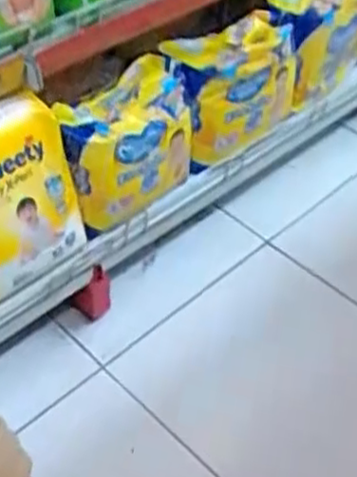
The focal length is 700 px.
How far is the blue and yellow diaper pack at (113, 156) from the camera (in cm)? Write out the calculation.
Edge pixels: (71, 174), (190, 109)
Actual size ≈ 20.0 cm
Size in pixels = √((190 − 71)² + (174 − 109)²) = 136 px
Distance = focal length × actual size / size in pixels = 700 × 20.0 / 136 = 102.9 cm
